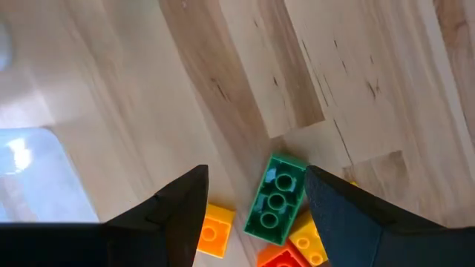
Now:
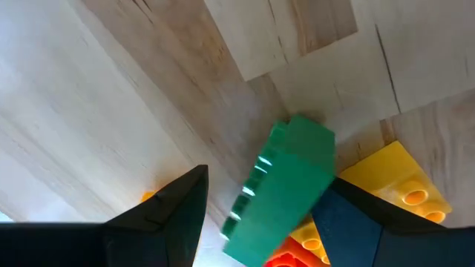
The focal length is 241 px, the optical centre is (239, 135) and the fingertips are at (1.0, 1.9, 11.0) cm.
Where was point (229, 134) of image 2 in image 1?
[258, 170]
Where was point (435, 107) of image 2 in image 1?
[370, 163]
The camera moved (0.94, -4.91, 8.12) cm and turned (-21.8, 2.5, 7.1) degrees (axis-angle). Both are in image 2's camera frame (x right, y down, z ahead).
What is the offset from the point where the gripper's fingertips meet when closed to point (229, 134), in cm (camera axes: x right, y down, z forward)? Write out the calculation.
Same point in image 1: (258, 170)
Lens distortion: small
Corrected for the turn = (258, 170) rotated by (21.8, -2.5, -7.1) degrees = (246, 75)
Disparity in y = 75 - 134 = -59 px
Pixels from centre = 75 - 135 = -60 px
Depth = (focal length * move down - pixels from centre * move ahead) / disparity = (241 * (-4.91) - (-60) * 8.12) / (-59) = (-1183.31 - (-487.2)) / (-59) = -696.11 / (-59) = 11.8 cm
Right of the camera = (x - centre x) * depth / focal length = (229 - 239) * 11.8 / 241 = -0.5 cm
Down from the camera = (y - centre y) * depth / focal length = (134 - 135) * 11.8 / 241 = 0.0 cm
Offset = (right, down, depth) - fingertips = (-0.5, 0.0, 11.8) - (1.0, 1.9, 11.0) = (-1.5, -1.9, 0.8) cm
Between the fingers? maybe
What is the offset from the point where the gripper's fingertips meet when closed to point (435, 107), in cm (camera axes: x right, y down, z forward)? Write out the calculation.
Same point in image 1: (370, 163)
Lens distortion: small
Corrected for the turn = (370, 163) rotated by (21.8, -2.5, -7.1) degrees = (358, 54)
Disparity in x = 358 - 435 = -77 px
Pixels from centre = 358 - 239 = 119 px
Depth = (focal length * move right - pixels from centre * move ahead) / disparity = (241 * 0.94 - 119 * 8.12) / (-77) = (226.54 - 966.28) / (-77) = -739.74 / (-77) = 9.6 cm
Right of the camera = (x - centre x) * depth / focal length = (435 - 239) * 9.6 / 241 = 7.8 cm
Down from the camera = (y - centre y) * depth / focal length = (107 - 135) * 9.6 / 241 = -1.1 cm
Offset = (right, down, depth) - fingertips = (7.8, -1.1, 9.6) - (1.0, 1.9, 11.0) = (6.8, -3.0, -1.4) cm
Between the fingers? no
